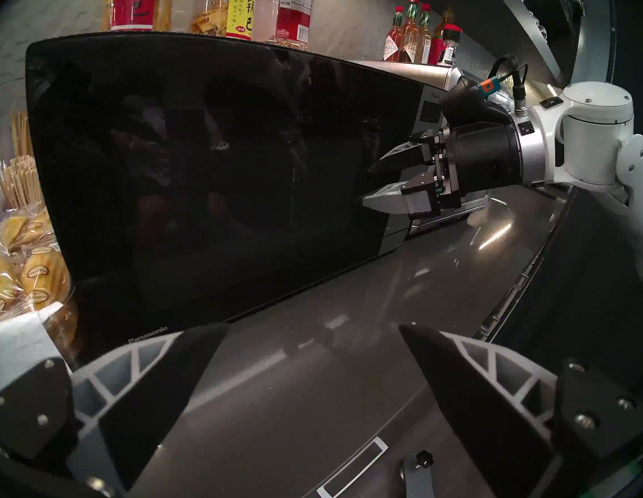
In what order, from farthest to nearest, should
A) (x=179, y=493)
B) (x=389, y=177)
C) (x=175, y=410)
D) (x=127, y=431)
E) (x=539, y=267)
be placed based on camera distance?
(x=539, y=267) → (x=389, y=177) → (x=179, y=493) → (x=175, y=410) → (x=127, y=431)

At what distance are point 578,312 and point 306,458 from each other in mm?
1052

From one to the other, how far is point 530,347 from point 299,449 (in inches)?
44.83

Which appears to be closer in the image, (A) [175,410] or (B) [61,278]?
(A) [175,410]

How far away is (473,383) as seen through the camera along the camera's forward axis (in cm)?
6.9

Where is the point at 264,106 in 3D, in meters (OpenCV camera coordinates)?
(-0.049, -0.124, 0.230)

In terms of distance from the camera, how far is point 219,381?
0.881 feet

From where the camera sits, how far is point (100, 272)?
0.651ft

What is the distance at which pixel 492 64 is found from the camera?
4.137 feet

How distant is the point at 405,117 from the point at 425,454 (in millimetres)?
1031

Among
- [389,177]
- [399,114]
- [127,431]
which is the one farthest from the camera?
[389,177]

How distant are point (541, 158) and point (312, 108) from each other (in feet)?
0.73

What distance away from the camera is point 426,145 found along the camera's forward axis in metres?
0.34

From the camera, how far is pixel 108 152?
0.546 ft

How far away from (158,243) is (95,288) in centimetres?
6.4

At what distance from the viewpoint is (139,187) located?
0.19 meters

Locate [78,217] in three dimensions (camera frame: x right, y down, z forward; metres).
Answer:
(-0.174, -0.023, 0.171)

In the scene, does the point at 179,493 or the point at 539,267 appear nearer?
the point at 179,493

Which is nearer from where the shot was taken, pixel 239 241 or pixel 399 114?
pixel 239 241

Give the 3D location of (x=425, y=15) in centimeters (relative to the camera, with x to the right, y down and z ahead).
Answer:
(25.7, -57.3, 58.5)

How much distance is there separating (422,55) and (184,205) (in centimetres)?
70.3

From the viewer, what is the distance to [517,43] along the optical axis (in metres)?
0.89

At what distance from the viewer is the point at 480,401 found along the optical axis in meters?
0.07
